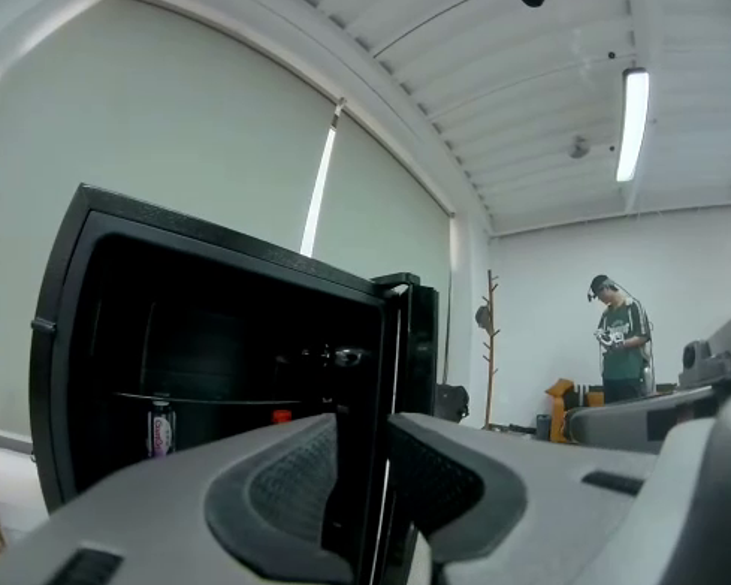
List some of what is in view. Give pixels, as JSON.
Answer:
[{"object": "person", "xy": [618, 340]}]

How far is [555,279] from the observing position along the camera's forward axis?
242.6cm

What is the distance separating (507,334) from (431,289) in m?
3.03

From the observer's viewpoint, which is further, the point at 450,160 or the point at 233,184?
the point at 450,160

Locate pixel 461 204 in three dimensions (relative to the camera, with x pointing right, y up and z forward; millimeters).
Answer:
(1110, 1042, 2444)

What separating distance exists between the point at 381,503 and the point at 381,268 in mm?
1326

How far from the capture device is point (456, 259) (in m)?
2.40

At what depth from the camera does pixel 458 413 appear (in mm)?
1580

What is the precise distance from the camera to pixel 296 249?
103.6cm

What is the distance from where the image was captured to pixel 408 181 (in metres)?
1.90

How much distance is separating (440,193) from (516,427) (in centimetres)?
297.3

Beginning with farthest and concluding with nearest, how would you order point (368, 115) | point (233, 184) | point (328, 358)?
point (368, 115) → point (233, 184) → point (328, 358)

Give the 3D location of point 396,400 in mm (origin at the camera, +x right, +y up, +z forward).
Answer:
(40, -137, 265)

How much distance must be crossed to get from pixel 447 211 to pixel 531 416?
8.945 feet

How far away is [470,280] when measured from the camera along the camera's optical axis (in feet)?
7.41

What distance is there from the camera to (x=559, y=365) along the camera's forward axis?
215.6 centimetres

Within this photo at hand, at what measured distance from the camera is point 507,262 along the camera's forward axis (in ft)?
9.54

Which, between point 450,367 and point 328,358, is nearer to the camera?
point 328,358
